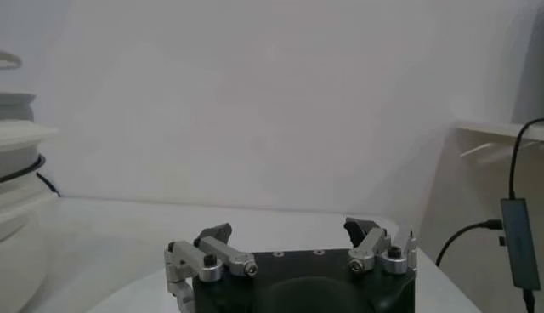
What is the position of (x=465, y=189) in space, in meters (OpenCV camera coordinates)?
(0.387, 0.055, 0.562)

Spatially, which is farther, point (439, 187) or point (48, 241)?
point (439, 187)

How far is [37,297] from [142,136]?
0.342 meters

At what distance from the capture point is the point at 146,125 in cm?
57.9

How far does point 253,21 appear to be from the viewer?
526 mm

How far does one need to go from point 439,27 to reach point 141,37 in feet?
1.852

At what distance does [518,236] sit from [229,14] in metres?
0.582

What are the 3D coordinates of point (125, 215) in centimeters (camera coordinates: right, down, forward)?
(-29.0, 10.5, 54.2)

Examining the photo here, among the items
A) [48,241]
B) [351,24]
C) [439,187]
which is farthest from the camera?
[439,187]

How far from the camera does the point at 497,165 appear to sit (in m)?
0.488

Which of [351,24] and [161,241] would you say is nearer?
[161,241]

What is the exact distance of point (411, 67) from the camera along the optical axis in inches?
20.90

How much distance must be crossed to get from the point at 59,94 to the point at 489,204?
881 millimetres

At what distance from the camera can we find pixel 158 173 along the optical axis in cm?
60.3

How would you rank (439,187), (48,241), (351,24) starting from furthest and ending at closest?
(439,187)
(351,24)
(48,241)

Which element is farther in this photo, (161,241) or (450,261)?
(450,261)

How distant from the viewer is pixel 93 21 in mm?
539

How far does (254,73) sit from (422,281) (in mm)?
447

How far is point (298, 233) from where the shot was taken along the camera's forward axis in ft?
1.669

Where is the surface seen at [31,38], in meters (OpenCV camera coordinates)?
(-0.481, -0.243, 0.548)

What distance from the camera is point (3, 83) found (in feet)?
1.854

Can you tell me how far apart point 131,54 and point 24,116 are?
1.061 feet

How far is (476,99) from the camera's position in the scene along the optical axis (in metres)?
0.538
